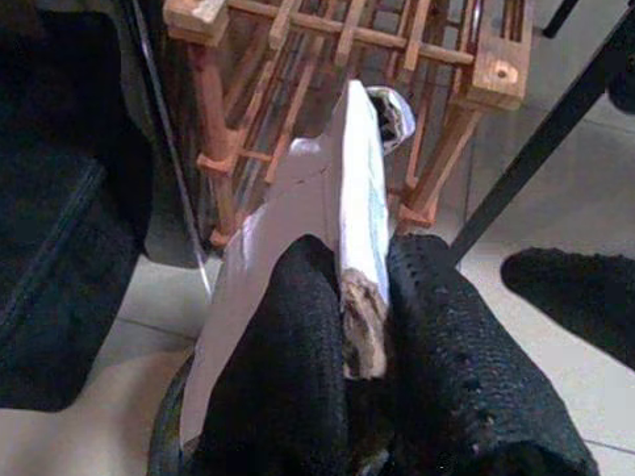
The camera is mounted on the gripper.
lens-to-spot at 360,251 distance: 77 mm
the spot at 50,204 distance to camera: 522 mm
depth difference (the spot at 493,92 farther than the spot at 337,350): 290 mm
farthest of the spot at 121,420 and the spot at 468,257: the spot at 468,257
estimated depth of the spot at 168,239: 714 mm
